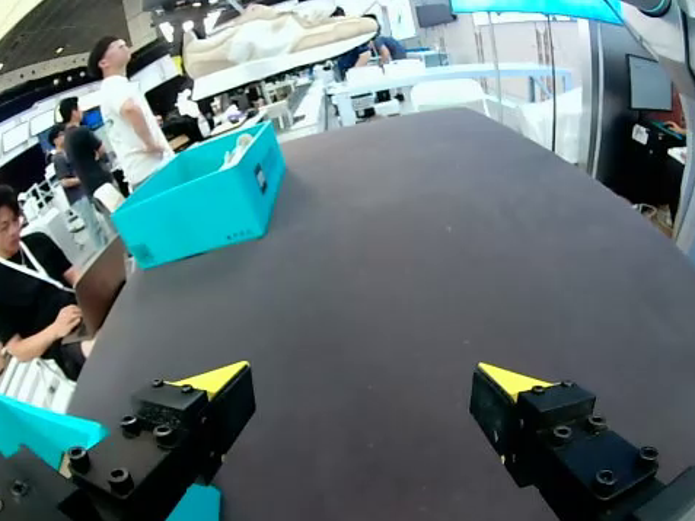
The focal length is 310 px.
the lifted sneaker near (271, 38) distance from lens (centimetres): 31.1
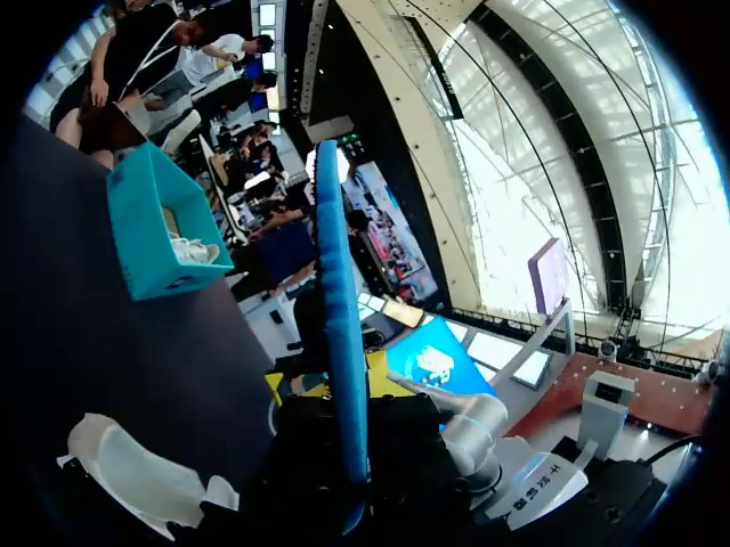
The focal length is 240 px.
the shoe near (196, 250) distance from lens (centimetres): 49.5
